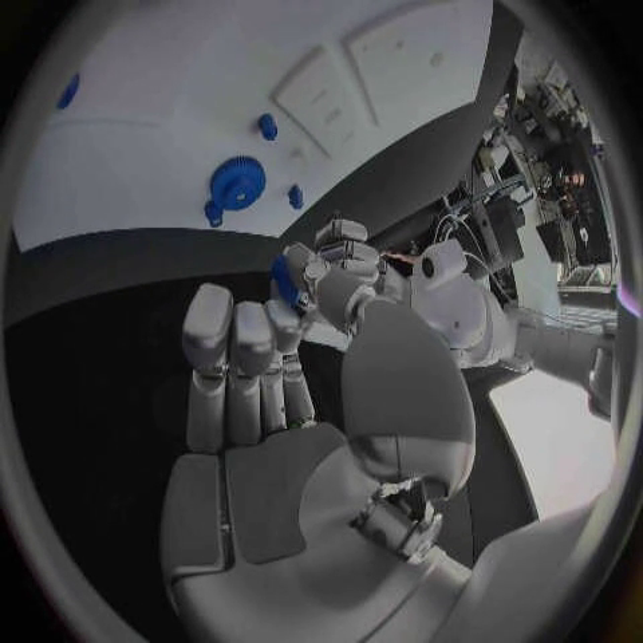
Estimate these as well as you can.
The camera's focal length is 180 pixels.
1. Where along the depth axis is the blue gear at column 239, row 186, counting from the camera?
154 millimeters.
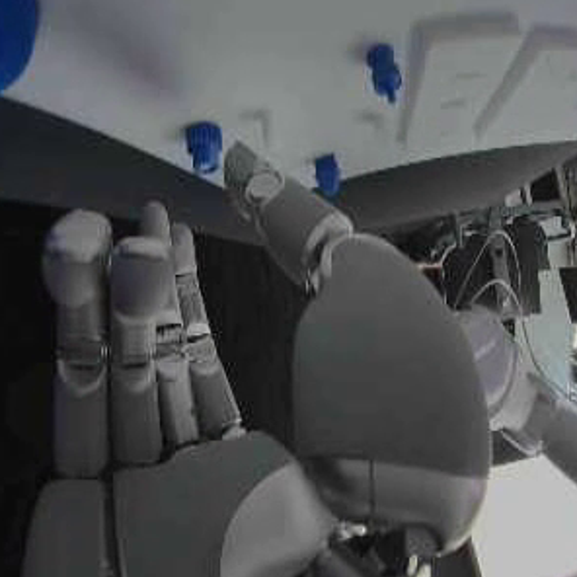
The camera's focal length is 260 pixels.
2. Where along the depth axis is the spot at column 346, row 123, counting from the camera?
163 millimeters.
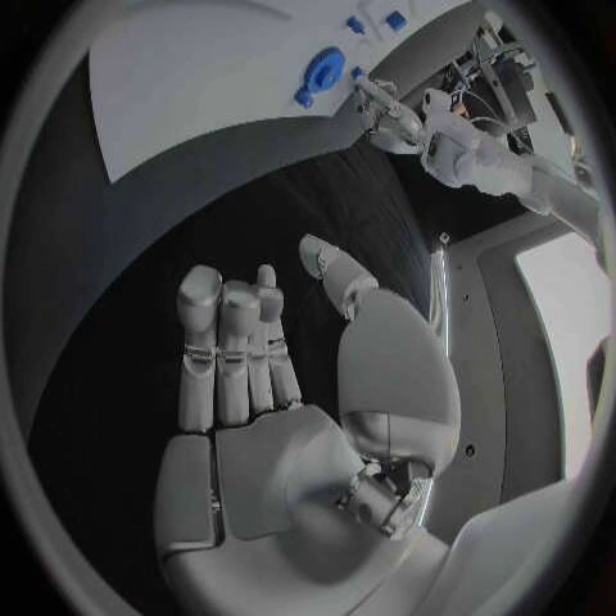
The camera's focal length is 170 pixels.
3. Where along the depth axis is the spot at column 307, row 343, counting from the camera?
688 millimeters.
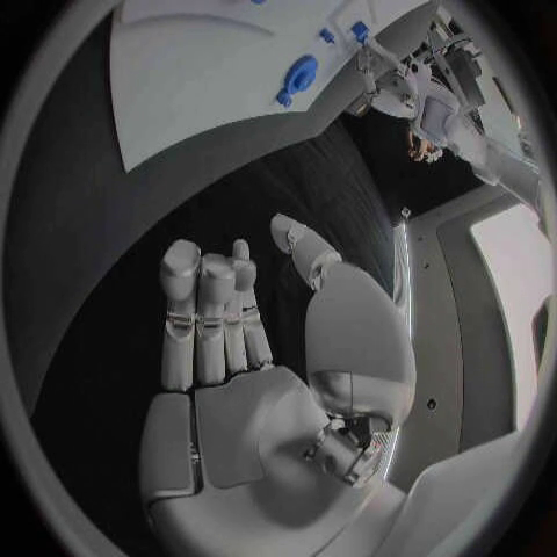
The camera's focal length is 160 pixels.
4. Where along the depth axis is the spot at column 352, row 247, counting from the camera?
1233 millimeters.
